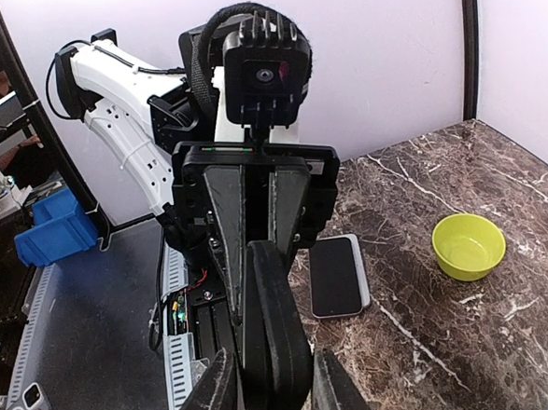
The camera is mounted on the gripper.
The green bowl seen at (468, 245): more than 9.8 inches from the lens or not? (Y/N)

Y.

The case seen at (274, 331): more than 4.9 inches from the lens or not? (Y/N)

N.

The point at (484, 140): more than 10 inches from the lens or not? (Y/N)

Y.

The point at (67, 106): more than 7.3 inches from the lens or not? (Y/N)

Y.

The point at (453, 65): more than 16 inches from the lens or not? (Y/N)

Y.

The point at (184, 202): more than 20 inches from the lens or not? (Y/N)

N.

